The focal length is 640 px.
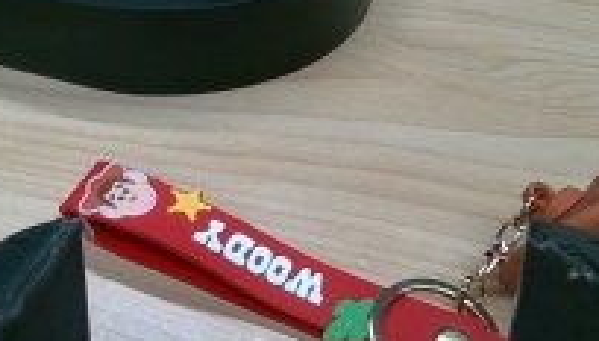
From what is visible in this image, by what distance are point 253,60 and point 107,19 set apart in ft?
0.148

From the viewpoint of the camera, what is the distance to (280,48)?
0.203 metres

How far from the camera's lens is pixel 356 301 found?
0.145 metres

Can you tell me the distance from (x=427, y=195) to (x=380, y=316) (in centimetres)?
4.8

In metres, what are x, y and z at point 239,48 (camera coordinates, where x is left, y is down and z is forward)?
(0.018, -0.036, 0.195)

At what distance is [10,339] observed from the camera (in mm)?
67

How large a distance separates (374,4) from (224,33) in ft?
0.259

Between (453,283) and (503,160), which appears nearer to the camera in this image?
(453,283)

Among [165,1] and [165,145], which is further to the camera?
[165,1]

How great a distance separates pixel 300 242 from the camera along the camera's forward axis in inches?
6.41

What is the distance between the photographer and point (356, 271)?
0.516 feet

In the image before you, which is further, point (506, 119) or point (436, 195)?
point (506, 119)

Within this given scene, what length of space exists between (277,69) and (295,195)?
0.052 metres

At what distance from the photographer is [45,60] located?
198 millimetres

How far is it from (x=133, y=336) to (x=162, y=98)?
0.282 ft

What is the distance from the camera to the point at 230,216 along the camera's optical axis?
0.501 ft

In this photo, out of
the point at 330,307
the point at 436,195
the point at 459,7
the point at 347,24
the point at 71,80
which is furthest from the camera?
the point at 459,7

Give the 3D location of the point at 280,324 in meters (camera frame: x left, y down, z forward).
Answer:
(0.004, 0.036, 0.145)

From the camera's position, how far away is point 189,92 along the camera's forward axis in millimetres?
202

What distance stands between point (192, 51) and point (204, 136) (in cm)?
2.5

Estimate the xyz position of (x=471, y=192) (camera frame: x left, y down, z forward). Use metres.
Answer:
(-0.047, 0.006, 0.180)

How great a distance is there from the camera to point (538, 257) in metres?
0.091

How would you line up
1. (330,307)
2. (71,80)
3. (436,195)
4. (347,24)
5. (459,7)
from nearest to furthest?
(330,307) < (436,195) < (71,80) < (347,24) < (459,7)
